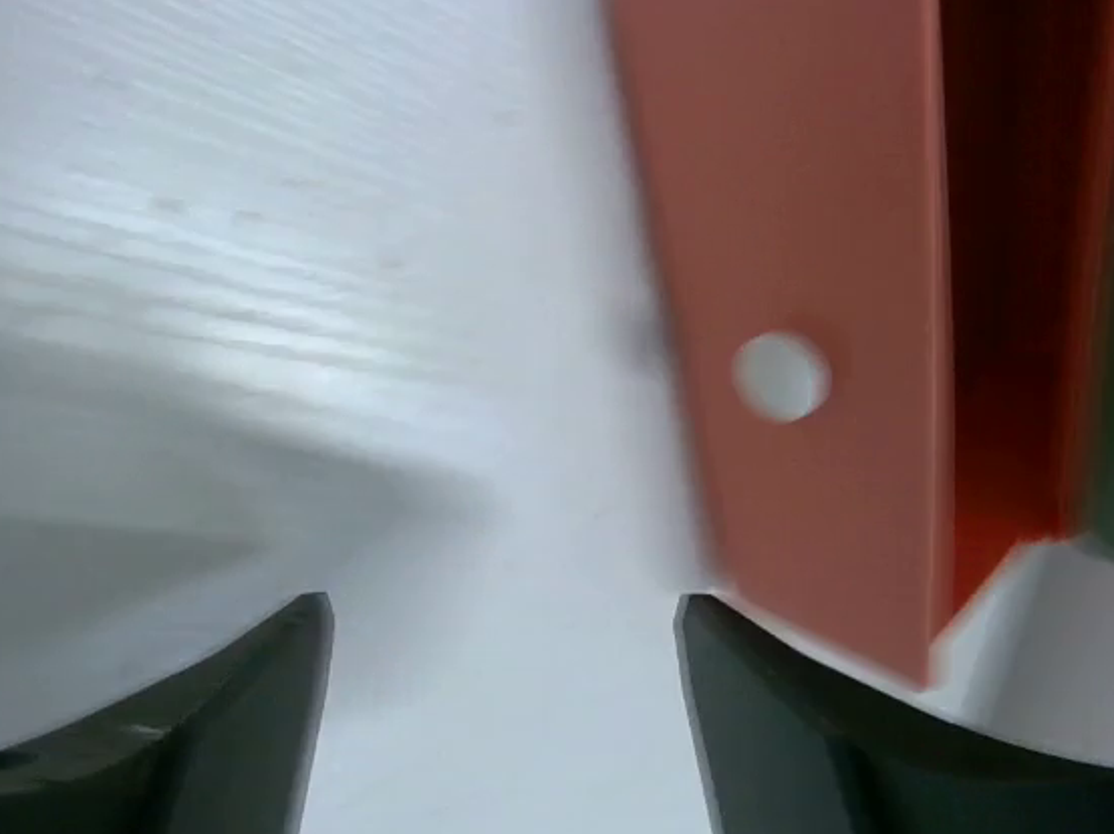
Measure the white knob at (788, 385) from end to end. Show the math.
Actual size ≈ 2.2 cm
Edge pixels: (751, 341), (811, 413)
Size in the image = √((811 - 751)² + (413 - 341)²) = 94 px
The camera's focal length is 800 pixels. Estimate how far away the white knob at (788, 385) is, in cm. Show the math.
Depth = focal length × actual size / size in the image = 800 × 2.2 / 94 = 18.7 cm
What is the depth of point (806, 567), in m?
0.218
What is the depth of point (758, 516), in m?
0.222
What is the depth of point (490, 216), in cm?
17.3
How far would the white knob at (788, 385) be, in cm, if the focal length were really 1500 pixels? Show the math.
Depth = focal length × actual size / size in the image = 1500 × 2.2 / 94 = 35.1 cm
